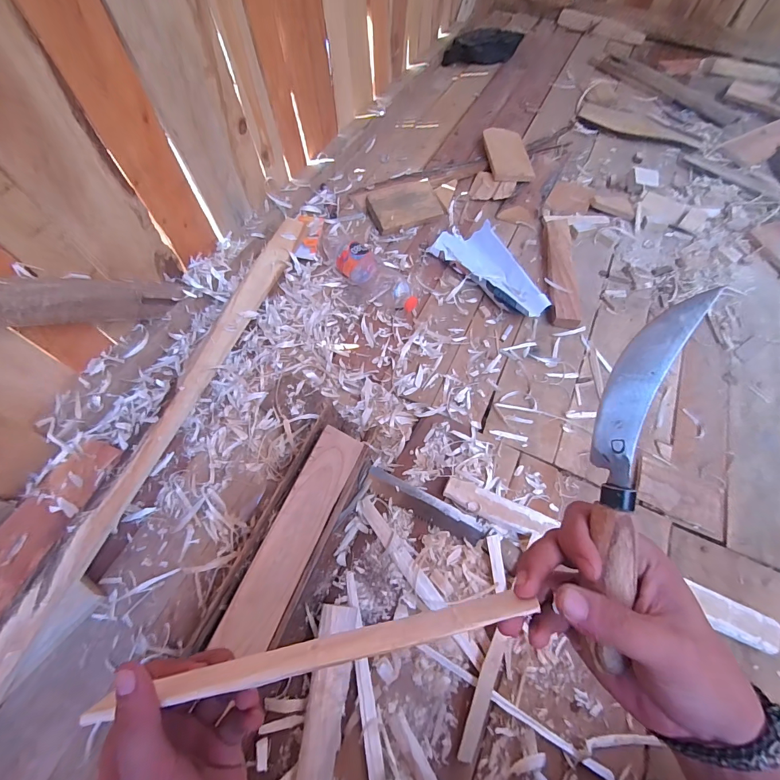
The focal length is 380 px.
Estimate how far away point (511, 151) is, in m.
0.932
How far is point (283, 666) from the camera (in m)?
0.200
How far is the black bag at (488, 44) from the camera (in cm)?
119.0
